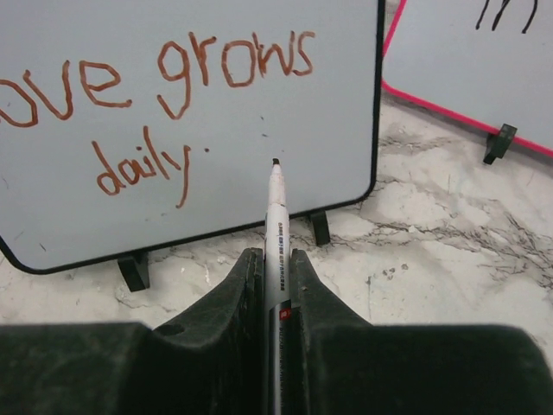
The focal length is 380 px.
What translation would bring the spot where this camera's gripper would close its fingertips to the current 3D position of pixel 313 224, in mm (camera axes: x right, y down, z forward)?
(31, -5, 181)

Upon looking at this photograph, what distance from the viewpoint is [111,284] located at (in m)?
0.333

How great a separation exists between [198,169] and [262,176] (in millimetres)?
50

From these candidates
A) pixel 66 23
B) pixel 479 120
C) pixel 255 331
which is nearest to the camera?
pixel 255 331

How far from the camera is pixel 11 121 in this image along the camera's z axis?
9.86 inches

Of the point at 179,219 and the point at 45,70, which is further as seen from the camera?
the point at 179,219

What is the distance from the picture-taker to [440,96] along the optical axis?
0.364 meters

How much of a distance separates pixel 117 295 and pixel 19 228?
9.2 centimetres

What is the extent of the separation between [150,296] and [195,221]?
0.079 m

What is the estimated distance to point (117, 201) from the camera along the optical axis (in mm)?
292

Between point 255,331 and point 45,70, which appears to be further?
point 45,70

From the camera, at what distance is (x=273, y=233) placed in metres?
0.147

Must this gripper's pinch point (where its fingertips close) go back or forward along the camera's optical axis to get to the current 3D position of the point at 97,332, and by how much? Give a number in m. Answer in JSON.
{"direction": "back", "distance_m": 0.115}

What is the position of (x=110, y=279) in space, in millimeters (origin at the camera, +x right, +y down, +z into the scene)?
(-146, 64, 335)

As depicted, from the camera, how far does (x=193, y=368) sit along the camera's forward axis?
0.047 metres

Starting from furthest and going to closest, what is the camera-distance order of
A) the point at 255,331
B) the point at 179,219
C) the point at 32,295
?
1. the point at 32,295
2. the point at 179,219
3. the point at 255,331

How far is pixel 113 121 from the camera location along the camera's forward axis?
26.2 cm

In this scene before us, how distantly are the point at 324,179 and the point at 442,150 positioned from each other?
14.7 centimetres

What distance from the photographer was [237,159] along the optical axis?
0.293 metres

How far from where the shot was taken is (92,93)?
25.1cm

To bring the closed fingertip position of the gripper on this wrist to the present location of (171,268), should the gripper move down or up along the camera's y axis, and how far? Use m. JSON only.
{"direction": "down", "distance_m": 0.034}

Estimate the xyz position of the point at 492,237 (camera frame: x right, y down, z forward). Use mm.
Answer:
(200, 28, 337)

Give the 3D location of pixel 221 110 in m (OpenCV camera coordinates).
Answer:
(-0.039, -0.070, 0.271)

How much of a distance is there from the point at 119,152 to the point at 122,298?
0.432 ft

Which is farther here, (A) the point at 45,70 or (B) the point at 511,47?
(B) the point at 511,47

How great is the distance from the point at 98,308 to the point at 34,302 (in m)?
0.057

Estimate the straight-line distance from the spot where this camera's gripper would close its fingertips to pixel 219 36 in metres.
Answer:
0.168
